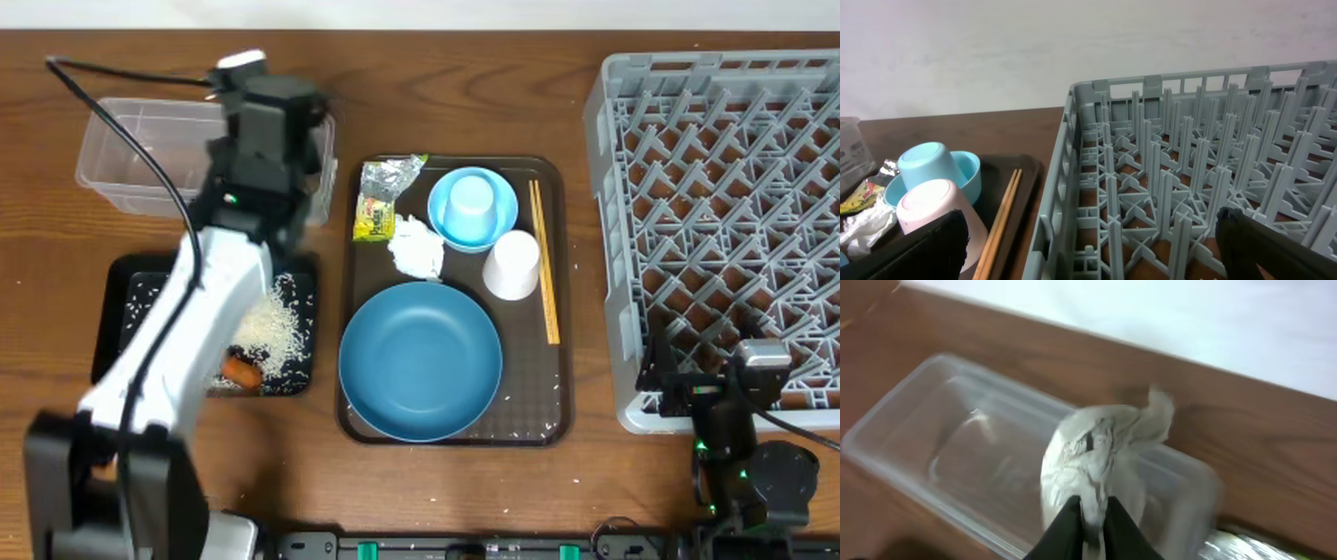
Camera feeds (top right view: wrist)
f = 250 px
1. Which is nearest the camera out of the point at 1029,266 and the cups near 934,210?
The point at 1029,266
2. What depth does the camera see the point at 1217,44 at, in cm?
53 cm
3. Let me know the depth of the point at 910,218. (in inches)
9 in
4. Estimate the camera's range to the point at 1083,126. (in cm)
47 cm
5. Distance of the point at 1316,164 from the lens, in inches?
13 in
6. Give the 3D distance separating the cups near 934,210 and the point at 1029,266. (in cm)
13 cm
